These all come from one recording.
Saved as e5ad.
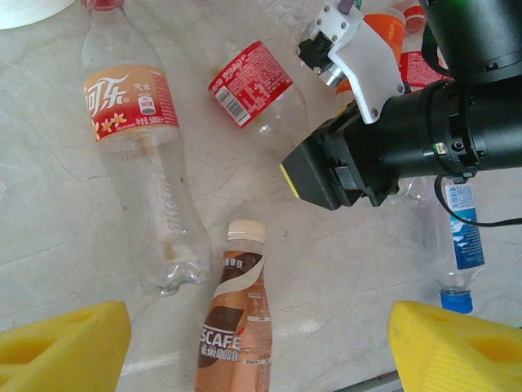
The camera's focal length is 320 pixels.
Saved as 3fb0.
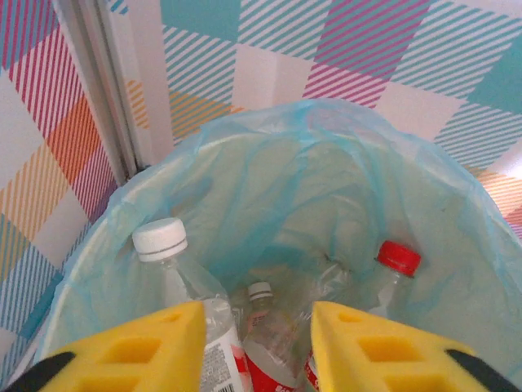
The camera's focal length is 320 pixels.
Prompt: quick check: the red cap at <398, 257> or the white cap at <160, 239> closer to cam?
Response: The white cap

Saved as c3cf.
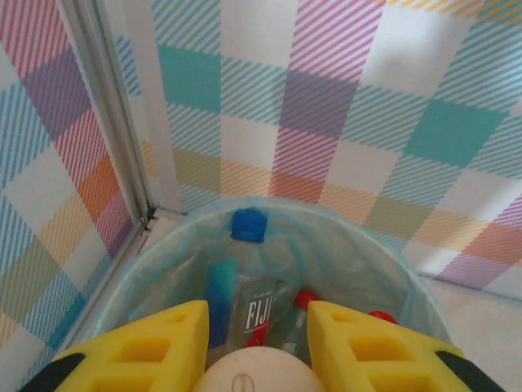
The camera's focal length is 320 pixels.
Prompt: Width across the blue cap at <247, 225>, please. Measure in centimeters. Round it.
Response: 3 cm

